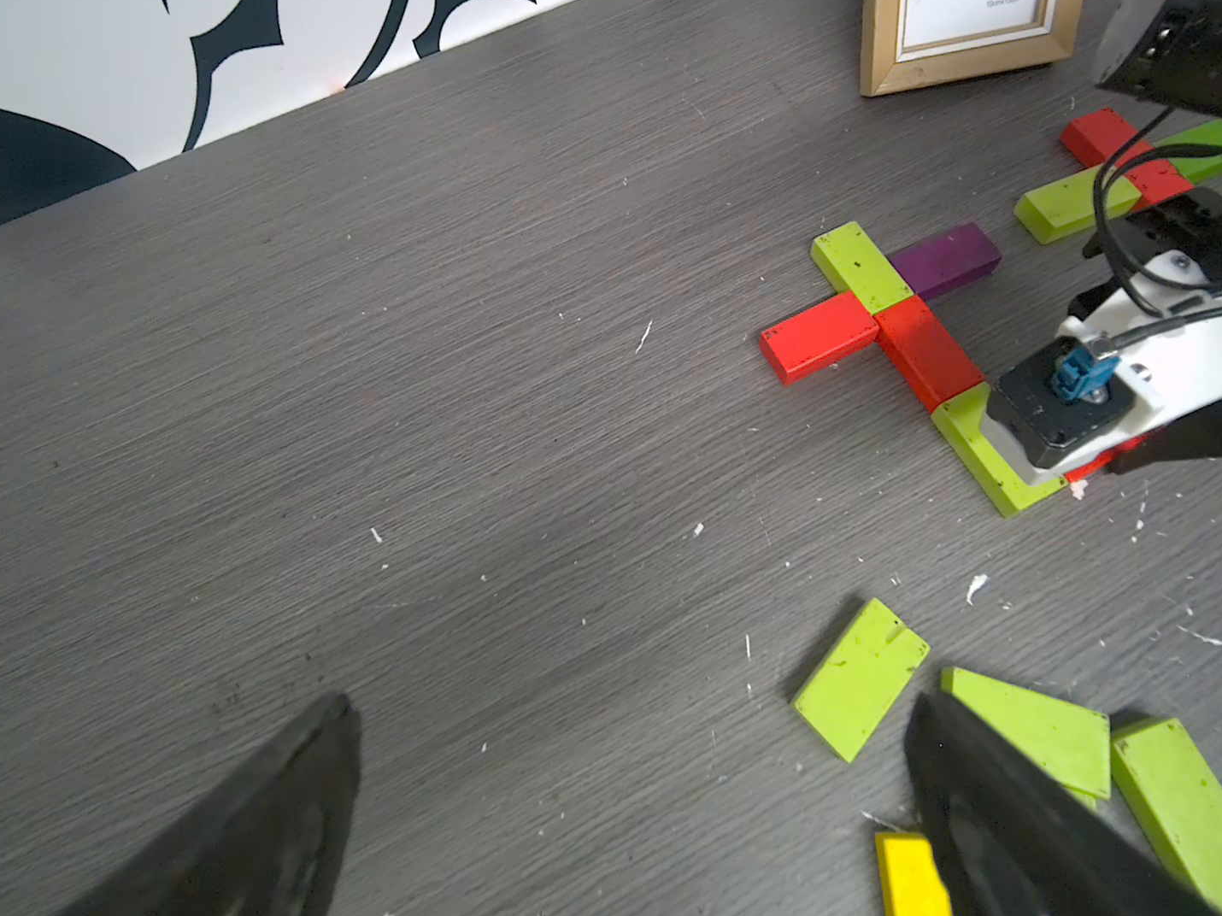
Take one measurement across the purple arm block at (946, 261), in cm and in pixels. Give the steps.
Actual size: about 5.6 cm
Endpoints: (904, 280), (991, 242)
Size in pixels = sqrt((991 - 904)^2 + (280 - 242)^2) = 95 px
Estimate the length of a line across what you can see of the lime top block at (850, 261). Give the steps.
Actual size: about 5.8 cm
Endpoints: (827, 233), (889, 307)
Size in pixels = sqrt((889 - 827)^2 + (307 - 233)^2) = 97 px
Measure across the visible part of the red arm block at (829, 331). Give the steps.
Actual size: about 6.3 cm
Endpoints: (769, 361), (868, 312)
Size in pixels = sqrt((868 - 769)^2 + (361 - 312)^2) = 110 px
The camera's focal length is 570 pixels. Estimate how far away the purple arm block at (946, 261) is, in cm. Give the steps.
Distance from the camera = focal length * actual size / size in pixels = 570 * 5.6 / 95 = 33.6 cm
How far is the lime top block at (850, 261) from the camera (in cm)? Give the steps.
Distance from the camera = focal length * actual size / size in pixels = 570 * 5.8 / 97 = 34.1 cm
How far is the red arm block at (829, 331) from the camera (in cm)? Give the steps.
Distance from the camera = focal length * actual size / size in pixels = 570 * 6.3 / 110 = 32.6 cm
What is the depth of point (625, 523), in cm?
30.4
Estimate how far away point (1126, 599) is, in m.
0.26
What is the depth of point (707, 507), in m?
0.30
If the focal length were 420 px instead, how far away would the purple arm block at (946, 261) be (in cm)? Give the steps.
Distance from the camera = focal length * actual size / size in pixels = 420 * 5.6 / 95 = 24.8 cm
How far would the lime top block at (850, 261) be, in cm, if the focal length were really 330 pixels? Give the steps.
Distance from the camera = focal length * actual size / size in pixels = 330 * 5.8 / 97 = 19.7 cm
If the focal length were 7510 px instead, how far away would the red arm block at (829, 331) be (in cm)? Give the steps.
Distance from the camera = focal length * actual size / size in pixels = 7510 * 6.3 / 110 = 430.1 cm
